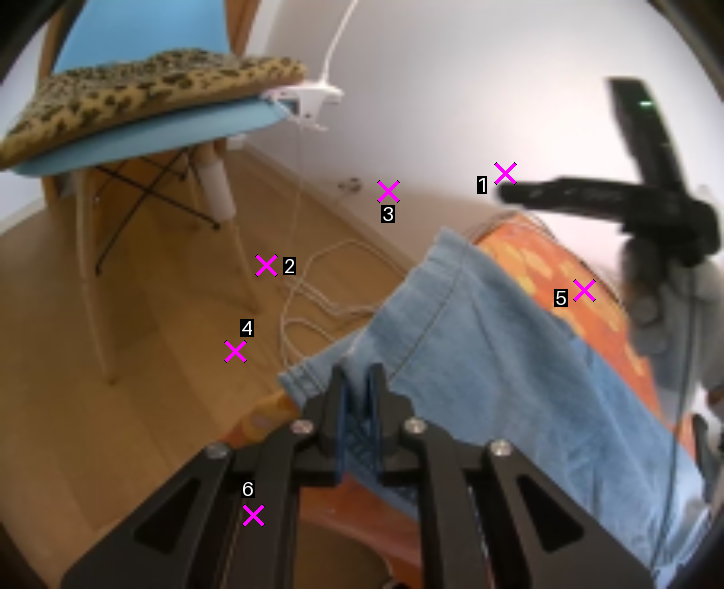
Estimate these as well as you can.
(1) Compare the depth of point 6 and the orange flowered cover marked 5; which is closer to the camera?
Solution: point 6
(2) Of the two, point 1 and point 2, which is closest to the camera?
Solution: point 1
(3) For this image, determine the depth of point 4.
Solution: about 19.9 in
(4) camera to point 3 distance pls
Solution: about 30.6 in
